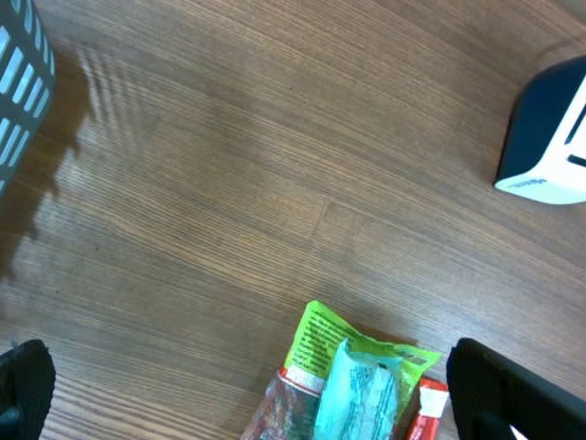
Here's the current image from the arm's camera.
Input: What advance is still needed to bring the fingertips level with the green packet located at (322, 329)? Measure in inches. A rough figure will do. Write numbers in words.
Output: Eight inches.
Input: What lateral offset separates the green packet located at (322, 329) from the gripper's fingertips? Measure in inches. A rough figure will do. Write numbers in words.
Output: Right by two inches.
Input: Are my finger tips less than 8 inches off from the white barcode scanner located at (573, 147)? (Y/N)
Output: N.
